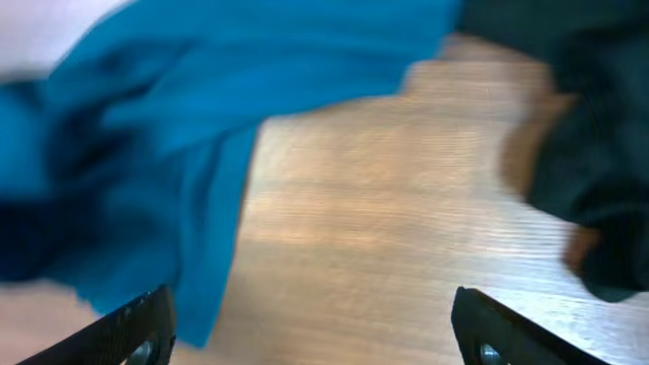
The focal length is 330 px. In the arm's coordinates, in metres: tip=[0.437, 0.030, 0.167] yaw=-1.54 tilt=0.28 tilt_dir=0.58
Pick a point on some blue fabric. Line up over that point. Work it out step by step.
Blue fabric: pixel (129, 131)
Where the gripper would land: (354, 184)
Offset right in the image ~ -0.200 m
Offset up in the image ~ 0.041 m
Image right, in the arm's axes = (cos(yaw), sin(yaw)) = (cos(-1.54), sin(-1.54)) = (0.031, -1.000)
Image up, in the arm's axes = (-sin(yaw), cos(yaw)) = (1.000, 0.031)
Move = offset right * image right + offset up * image up = -0.200 * (0.031, -1.000) + 0.041 * (1.000, 0.031) = (0.035, 0.201) m
Target = tip + move = (0.437, 0.030) + (0.035, 0.201) = (0.472, 0.231) m
Distance to move = sqrt(0.035**2 + 0.201**2) = 0.204 m
Lined up before moving (within 0.02 m)? 0.204 >= 0.02, so no
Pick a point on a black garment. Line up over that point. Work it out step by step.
Black garment: pixel (582, 34)
Where the gripper would land: (354, 184)
Offset right in the image ~ 0.129 m
Offset up in the image ~ 0.101 m
Image right, in the arm's axes = (cos(yaw), sin(yaw)) = (cos(-1.54), sin(-1.54)) = (0.031, -1.000)
Image up, in the arm's axes = (-sin(yaw), cos(yaw)) = (1.000, 0.031)
Move = offset right * image right + offset up * image up = 0.129 * (0.031, -1.000) + 0.101 * (1.000, 0.031) = (0.105, -0.126) m
Target = tip + move = (0.437, 0.030) + (0.105, -0.126) = (0.542, -0.096) m
Distance to move = sqrt(0.105**2 + (-0.126)**2) = 0.164 m
Lined up before moving (within 0.02 m)? 0.164 >= 0.02, so no
